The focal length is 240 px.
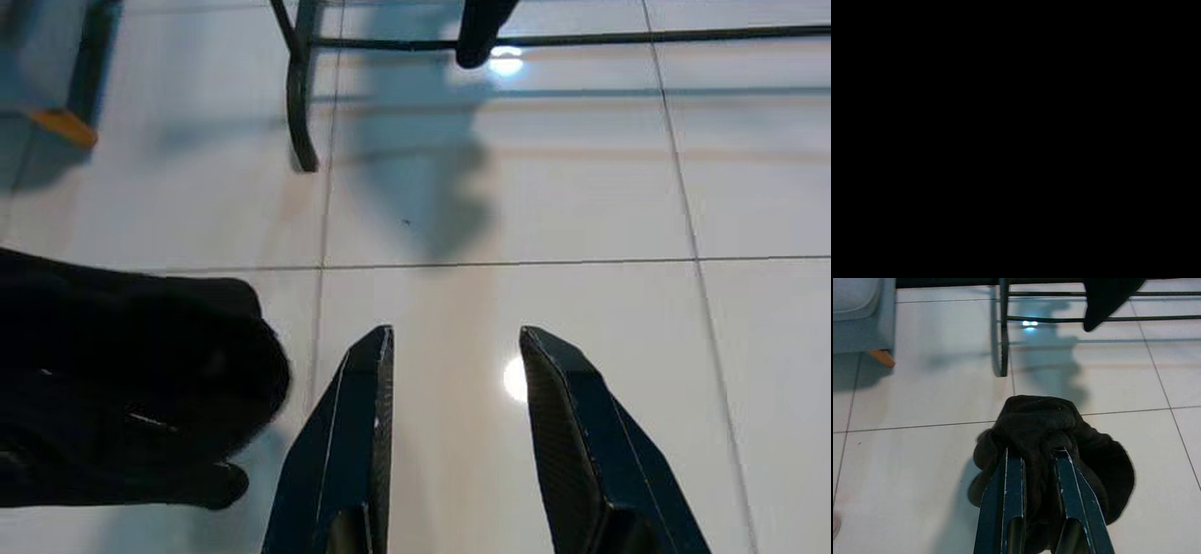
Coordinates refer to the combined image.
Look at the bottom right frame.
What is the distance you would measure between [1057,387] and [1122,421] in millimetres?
267

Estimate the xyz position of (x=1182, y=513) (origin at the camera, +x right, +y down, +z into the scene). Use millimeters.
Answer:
(532, 324, 751)

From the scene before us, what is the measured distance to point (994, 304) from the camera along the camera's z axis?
1.021m

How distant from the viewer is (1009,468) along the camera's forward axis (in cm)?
8.0

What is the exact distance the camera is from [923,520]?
696mm

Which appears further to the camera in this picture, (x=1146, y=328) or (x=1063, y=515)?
(x=1146, y=328)

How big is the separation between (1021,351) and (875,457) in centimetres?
64.7

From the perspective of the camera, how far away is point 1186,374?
0.943m

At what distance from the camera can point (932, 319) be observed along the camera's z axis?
971 mm

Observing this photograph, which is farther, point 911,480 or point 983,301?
point 983,301

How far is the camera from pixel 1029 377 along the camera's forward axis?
895 mm

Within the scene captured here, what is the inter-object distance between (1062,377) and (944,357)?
46.6 cm

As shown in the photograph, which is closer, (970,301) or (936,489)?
(936,489)

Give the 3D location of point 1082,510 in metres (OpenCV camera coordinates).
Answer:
(0.019, 0.029, 0.068)

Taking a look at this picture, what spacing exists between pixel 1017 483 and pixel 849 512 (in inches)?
33.26

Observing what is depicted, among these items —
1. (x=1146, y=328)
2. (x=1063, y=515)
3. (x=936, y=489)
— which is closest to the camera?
(x=1063, y=515)

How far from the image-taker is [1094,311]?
698 mm

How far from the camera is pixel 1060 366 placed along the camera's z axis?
919mm

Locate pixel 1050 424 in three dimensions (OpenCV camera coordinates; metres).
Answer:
(0.013, 0.005, 0.099)

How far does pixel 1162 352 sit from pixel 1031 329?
22.02 inches

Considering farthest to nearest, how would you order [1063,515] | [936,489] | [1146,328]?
[1146,328] > [936,489] > [1063,515]

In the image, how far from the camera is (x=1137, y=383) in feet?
3.002

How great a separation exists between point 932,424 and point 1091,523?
811 millimetres
